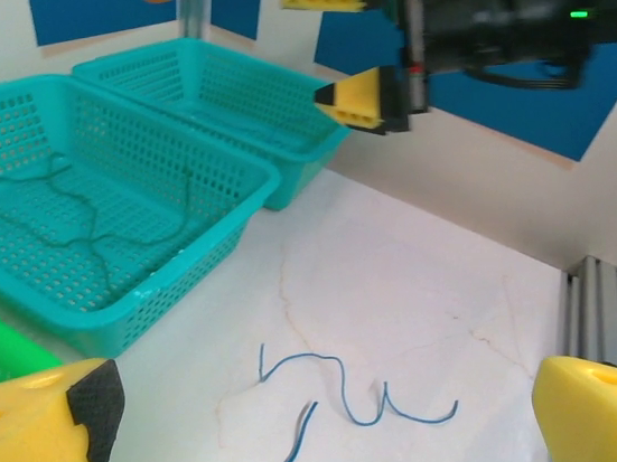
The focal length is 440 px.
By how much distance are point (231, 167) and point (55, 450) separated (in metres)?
0.42

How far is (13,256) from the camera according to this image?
44.6 centimetres

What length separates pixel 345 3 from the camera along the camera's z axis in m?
0.28

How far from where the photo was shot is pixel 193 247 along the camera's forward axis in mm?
355

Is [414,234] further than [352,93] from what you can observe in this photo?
Yes

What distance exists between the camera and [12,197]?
0.51m

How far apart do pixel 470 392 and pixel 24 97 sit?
0.59 meters

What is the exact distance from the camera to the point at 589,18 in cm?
26.7

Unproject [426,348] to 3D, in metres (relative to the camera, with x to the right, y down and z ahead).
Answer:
(0.120, 0.120, 0.450)

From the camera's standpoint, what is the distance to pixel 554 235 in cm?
64.2

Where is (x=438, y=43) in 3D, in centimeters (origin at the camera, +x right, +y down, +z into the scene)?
(8.8, -12.8, 29.2)

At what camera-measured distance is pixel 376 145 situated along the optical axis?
711 millimetres

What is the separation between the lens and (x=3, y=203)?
498 millimetres

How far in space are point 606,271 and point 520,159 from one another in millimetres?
200

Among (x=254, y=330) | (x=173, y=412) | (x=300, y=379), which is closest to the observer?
(x=173, y=412)

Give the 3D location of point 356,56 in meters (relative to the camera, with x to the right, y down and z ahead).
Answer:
(0.073, -0.265, 0.656)

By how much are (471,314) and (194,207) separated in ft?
1.13

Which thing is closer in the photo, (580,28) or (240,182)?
(580,28)

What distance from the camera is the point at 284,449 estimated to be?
35.0 cm

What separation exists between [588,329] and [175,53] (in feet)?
2.35

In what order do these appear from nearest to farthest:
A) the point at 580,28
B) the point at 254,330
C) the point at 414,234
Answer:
the point at 580,28, the point at 254,330, the point at 414,234

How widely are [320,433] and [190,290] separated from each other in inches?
7.50

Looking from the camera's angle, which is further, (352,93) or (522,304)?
(522,304)
